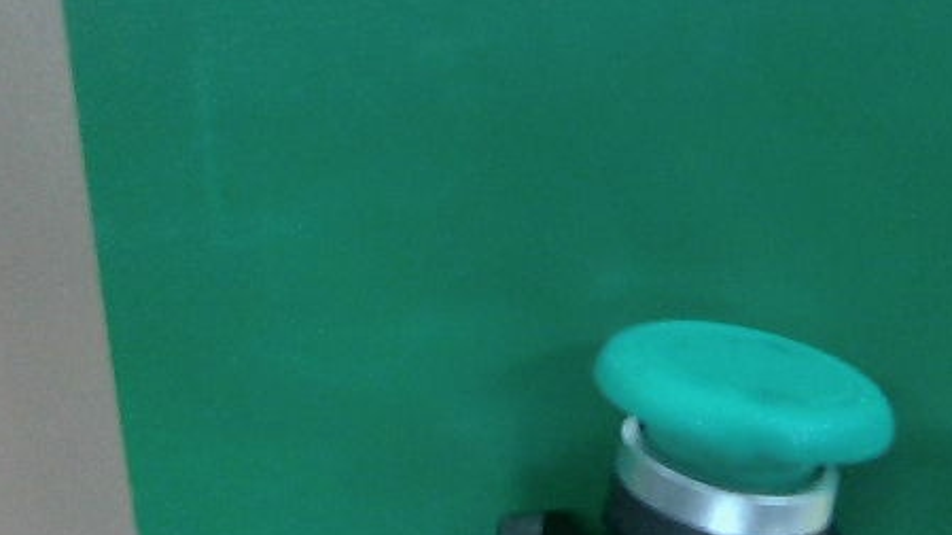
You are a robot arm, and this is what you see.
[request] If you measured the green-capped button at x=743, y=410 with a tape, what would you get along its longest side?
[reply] 4.2 centimeters.
